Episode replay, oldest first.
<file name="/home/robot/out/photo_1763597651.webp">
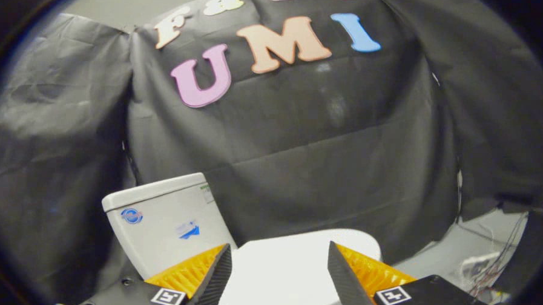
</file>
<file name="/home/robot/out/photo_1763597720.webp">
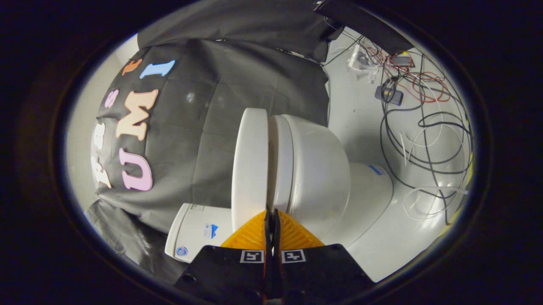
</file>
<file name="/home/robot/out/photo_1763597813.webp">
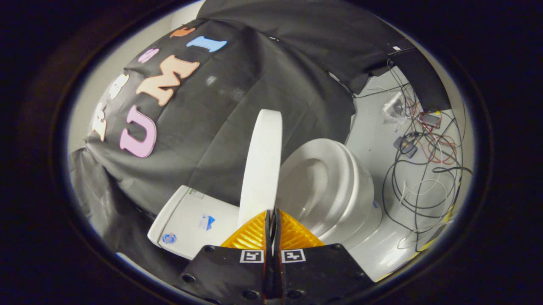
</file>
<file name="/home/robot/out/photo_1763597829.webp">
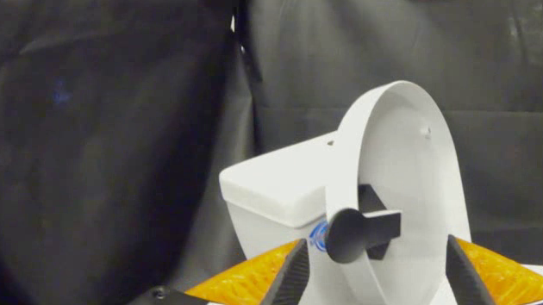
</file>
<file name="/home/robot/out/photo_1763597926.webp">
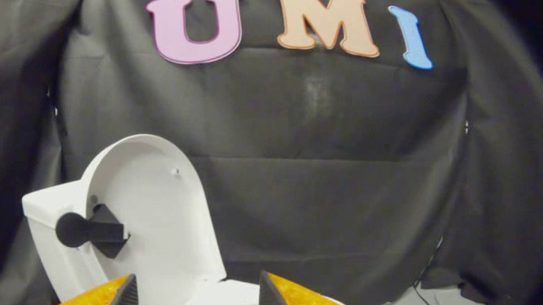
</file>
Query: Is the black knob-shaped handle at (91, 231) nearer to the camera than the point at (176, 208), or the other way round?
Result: I'd say the black knob-shaped handle at (91, 231).
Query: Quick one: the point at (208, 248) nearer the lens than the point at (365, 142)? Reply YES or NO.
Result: YES
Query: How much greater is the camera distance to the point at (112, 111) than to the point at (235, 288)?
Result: Roughly 15.3 centimetres farther from the camera.
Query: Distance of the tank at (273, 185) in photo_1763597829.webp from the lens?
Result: 25.3 centimetres.
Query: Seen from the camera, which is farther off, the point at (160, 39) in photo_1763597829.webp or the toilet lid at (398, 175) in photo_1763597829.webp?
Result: It's the point at (160, 39) in photo_1763597829.webp.
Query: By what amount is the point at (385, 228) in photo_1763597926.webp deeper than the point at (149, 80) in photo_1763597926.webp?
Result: About 14.1 centimetres.
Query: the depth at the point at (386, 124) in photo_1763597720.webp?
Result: Looks like 35.6 centimetres.
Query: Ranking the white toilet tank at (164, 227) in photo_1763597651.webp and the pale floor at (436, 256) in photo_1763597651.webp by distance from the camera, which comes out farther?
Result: The pale floor is deeper.
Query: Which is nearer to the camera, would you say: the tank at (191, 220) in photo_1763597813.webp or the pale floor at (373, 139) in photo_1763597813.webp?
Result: The tank is nearer.
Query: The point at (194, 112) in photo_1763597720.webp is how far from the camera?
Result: I'd estimate 61.2 centimetres.
